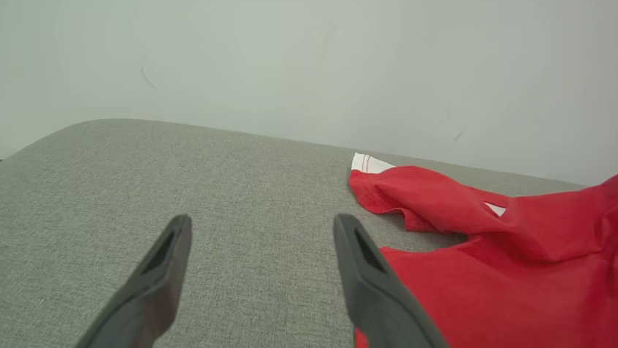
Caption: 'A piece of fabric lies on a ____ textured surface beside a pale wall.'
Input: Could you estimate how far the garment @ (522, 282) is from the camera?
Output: ~26.0 centimeters.
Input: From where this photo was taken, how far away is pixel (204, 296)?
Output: ~21.2 centimeters.
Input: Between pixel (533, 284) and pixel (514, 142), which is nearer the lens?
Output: Pixel (533, 284).
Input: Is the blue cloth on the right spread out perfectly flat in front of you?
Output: The cloth on the right is red, not blue, and it is crumpled rather than flat.
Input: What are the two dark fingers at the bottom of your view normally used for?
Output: Gripping and picking things up
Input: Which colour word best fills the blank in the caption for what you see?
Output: Grey
